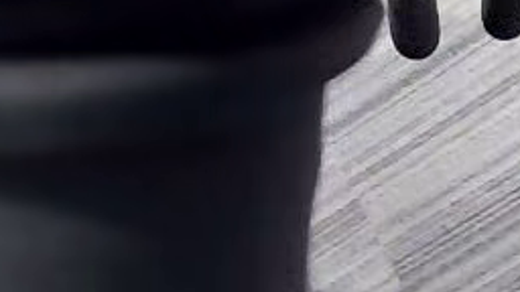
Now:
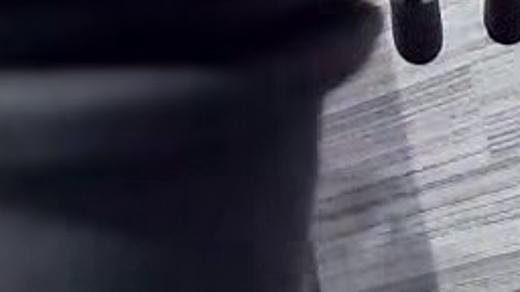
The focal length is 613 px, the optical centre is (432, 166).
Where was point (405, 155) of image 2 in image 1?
out of view
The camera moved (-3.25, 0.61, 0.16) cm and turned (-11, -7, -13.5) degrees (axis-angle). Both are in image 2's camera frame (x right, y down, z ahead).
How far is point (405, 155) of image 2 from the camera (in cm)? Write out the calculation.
In image 1: out of view, so can't triangulate
Depth by eye ≈ 73.4 cm
